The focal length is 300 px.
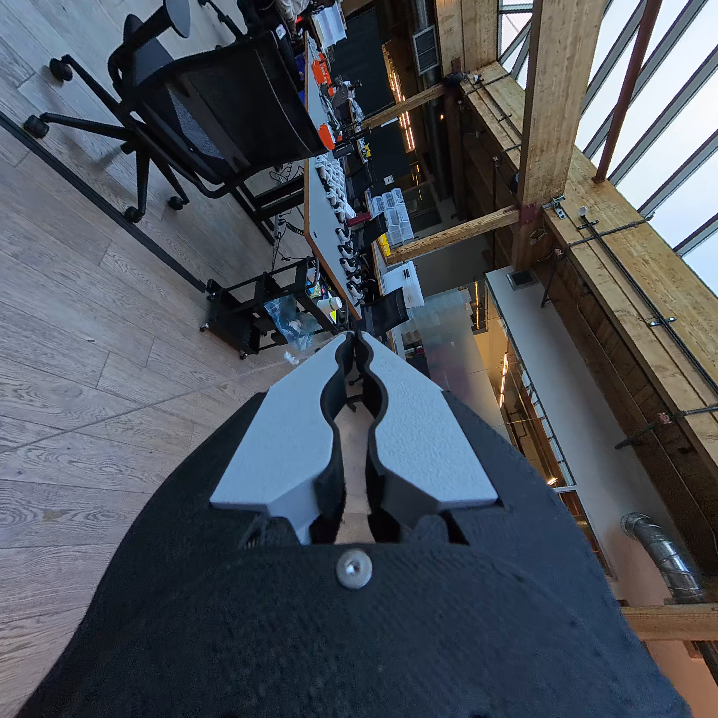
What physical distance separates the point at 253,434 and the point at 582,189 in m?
5.917

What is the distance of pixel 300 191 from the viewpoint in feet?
8.013

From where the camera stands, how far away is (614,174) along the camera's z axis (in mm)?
4280

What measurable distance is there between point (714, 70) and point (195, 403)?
20.088 ft

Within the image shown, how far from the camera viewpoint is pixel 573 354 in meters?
4.607

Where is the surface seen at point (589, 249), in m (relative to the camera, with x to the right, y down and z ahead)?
(2.974, -1.418, 3.892)

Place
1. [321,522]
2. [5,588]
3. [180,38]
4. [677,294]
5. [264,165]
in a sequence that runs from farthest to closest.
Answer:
[677,294], [180,38], [321,522], [264,165], [5,588]

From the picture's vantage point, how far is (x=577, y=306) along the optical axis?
486.1cm

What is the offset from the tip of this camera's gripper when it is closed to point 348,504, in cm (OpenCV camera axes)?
(-10.2, 142.6, 277.0)

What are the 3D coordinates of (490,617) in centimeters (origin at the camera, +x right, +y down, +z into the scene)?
(2.0, 3.8, 4.5)

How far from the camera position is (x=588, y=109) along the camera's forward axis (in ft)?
15.843

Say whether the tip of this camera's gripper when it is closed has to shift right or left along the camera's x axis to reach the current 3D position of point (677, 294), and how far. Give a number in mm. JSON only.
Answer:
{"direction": "right", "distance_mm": 3480}

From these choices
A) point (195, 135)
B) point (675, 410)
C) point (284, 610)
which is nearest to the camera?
point (284, 610)

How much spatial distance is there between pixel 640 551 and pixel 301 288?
469.4cm

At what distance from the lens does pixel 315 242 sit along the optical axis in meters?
1.546

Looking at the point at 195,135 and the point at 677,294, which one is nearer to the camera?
the point at 195,135

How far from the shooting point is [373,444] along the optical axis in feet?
0.254

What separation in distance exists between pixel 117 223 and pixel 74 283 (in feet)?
1.342

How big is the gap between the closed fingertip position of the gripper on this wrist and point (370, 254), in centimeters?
421.6

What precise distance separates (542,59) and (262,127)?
3.614 m

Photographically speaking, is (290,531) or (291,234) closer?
(290,531)

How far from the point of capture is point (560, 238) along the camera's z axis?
13.671 ft

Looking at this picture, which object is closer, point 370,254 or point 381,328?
point 381,328

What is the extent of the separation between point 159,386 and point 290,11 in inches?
135.48

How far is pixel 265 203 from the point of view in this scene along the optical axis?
2692mm

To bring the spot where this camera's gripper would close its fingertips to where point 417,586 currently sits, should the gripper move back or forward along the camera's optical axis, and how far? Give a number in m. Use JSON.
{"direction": "back", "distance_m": 0.105}

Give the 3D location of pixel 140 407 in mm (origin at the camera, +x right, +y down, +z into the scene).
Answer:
(-898, 201, 1239)
